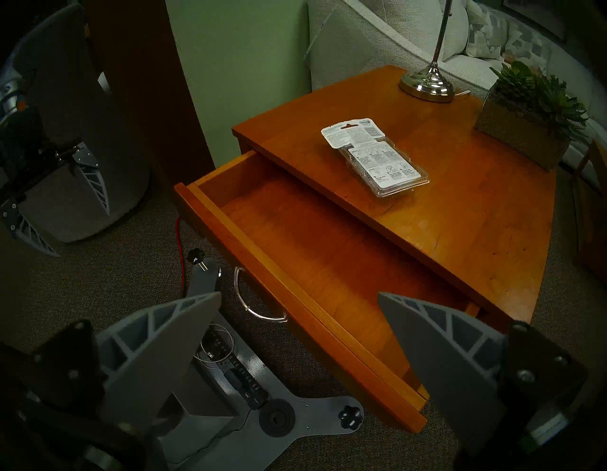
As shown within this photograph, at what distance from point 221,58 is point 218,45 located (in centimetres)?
4.2

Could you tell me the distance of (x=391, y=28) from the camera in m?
0.67

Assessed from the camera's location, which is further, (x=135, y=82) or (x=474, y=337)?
(x=135, y=82)

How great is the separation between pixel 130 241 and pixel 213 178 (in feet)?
3.00

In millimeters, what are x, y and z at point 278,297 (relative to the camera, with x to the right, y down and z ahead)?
(-24, 73, 264)

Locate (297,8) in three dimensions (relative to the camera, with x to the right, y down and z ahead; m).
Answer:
(-0.006, -0.854, 0.737)

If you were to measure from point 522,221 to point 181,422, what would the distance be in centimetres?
79.0

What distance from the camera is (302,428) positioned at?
54.9 cm

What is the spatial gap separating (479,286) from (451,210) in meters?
0.12

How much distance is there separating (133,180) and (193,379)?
3.243 ft

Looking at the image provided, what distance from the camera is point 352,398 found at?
58.7 centimetres

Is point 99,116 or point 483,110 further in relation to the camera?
point 99,116

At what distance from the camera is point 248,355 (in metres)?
0.67

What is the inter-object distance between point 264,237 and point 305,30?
93.2cm

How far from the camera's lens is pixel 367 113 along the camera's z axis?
0.47m

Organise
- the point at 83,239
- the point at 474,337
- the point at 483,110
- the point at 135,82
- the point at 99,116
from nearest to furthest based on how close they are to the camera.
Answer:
the point at 474,337 → the point at 483,110 → the point at 135,82 → the point at 99,116 → the point at 83,239

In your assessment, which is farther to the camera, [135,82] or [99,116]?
[99,116]

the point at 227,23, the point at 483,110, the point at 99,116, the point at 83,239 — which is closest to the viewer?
the point at 483,110

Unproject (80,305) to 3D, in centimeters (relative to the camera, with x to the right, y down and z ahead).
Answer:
(-95.2, 31.1, 82.9)

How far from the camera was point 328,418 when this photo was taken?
56.2 centimetres

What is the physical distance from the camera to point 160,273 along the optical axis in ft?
3.03

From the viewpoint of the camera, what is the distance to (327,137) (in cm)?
37.0

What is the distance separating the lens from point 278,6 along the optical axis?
68.3cm
